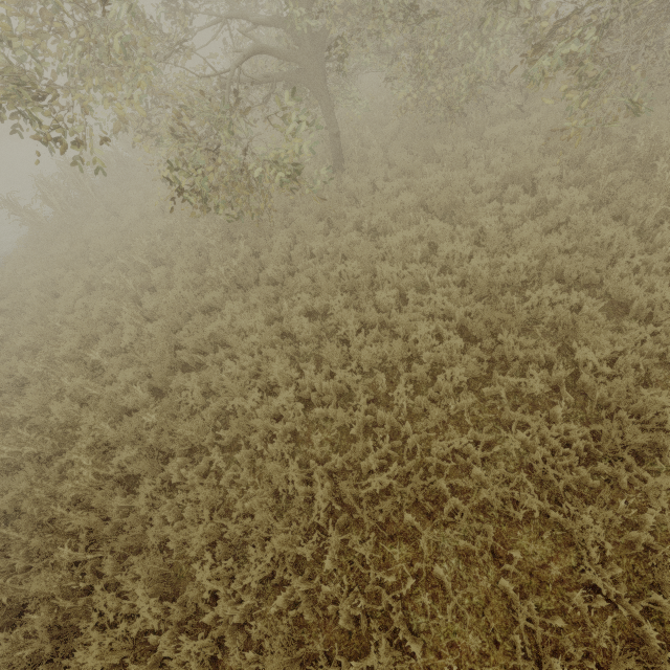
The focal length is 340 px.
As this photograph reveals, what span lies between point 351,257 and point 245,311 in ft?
8.78

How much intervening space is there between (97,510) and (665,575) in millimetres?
7834

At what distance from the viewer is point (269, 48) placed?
759 centimetres

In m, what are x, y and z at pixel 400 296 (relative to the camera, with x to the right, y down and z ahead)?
(1.40, -0.82, 7.15)

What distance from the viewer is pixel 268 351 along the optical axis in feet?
21.4

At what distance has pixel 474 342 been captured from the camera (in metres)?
6.03

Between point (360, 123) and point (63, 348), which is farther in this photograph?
point (360, 123)

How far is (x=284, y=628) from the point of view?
14.1 ft

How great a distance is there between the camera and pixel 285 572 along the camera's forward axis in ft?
15.3

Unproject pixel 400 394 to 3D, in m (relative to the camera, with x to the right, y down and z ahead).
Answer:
(1.08, 0.98, 5.53)

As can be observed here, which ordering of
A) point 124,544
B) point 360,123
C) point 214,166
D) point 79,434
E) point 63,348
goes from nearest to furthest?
point 124,544 → point 214,166 → point 79,434 → point 63,348 → point 360,123

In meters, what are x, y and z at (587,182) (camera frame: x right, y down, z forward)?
(5.53, -3.33, 7.33)

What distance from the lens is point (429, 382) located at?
563 cm

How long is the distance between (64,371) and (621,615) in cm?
1091

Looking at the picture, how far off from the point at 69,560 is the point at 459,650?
18.4ft

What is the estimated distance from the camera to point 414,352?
240 inches

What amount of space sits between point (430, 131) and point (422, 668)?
41.3 feet

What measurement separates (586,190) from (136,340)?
35.4 ft

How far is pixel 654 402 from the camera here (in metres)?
4.38

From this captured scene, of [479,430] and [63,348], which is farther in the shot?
[63,348]

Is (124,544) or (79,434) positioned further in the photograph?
(79,434)

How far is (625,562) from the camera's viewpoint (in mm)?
3848

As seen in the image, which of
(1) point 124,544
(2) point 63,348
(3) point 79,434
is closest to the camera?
(1) point 124,544
